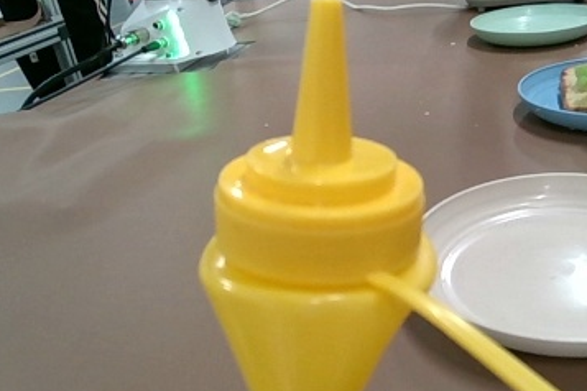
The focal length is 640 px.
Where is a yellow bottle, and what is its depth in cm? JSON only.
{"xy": [318, 207], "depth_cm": 10.5}
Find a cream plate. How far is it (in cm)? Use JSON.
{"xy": [569, 265], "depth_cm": 41.5}
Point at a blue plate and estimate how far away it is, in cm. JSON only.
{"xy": [540, 87], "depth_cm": 71.0}
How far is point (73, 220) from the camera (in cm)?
58.1
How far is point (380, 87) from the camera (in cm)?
84.1
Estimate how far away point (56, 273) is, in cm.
49.7
